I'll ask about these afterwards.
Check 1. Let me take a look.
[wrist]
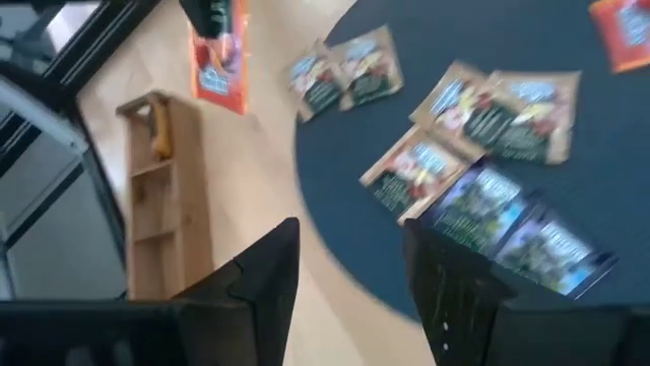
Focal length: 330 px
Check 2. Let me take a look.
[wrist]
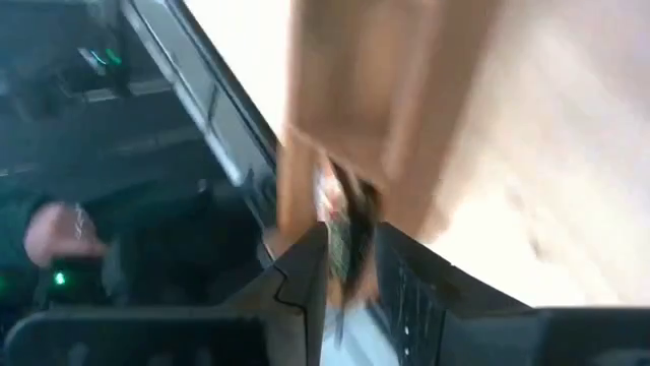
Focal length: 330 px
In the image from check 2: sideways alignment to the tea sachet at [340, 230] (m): left 0.002
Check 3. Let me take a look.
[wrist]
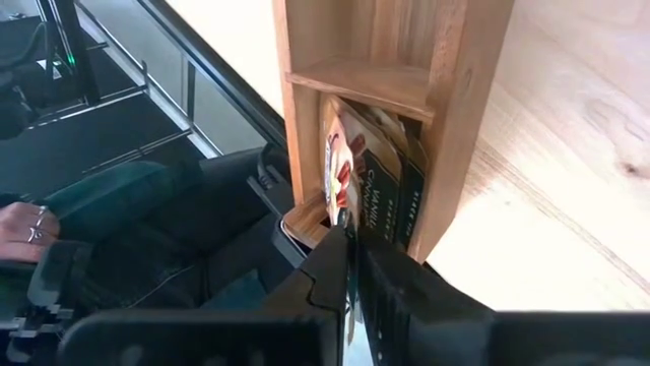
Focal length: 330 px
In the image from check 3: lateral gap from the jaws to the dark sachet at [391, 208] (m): right 0.015
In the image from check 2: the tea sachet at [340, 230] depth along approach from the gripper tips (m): 0.059
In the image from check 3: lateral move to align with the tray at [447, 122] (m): right 0.030
